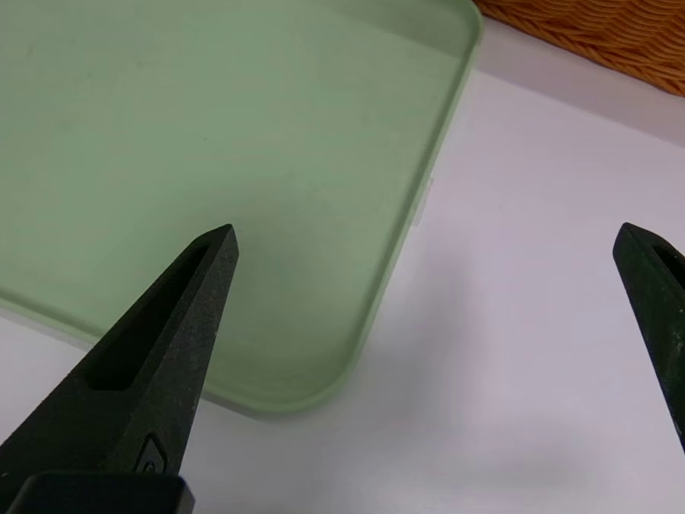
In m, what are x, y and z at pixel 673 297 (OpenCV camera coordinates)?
(0.063, 0.008, 0.088)

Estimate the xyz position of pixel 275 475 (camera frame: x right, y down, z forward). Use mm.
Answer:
(-26, 87, 197)

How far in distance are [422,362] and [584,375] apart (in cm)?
7.6

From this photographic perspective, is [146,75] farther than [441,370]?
Yes

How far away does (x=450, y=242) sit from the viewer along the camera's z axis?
0.242m

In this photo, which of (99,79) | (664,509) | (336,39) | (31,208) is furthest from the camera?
(336,39)

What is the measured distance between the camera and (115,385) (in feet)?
0.265

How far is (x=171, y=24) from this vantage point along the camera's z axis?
11.32 inches

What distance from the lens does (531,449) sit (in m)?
0.204

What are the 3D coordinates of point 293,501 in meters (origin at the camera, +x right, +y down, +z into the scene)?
(-0.019, 0.096, 0.194)

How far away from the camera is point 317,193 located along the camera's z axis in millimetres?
248

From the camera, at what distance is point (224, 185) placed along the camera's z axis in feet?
0.812

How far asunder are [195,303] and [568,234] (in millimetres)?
211

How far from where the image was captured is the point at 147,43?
281 millimetres

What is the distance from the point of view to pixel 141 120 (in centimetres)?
26.0

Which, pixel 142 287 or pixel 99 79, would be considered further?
pixel 99 79

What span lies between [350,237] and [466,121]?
10.0cm

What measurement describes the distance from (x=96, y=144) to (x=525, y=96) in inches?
9.23

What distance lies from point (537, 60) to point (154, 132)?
0.742 ft

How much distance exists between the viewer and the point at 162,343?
0.084 m

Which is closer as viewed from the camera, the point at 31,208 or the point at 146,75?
the point at 31,208

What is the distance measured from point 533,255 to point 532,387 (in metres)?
0.066

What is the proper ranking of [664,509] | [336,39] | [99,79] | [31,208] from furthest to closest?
[336,39] → [99,79] → [31,208] → [664,509]
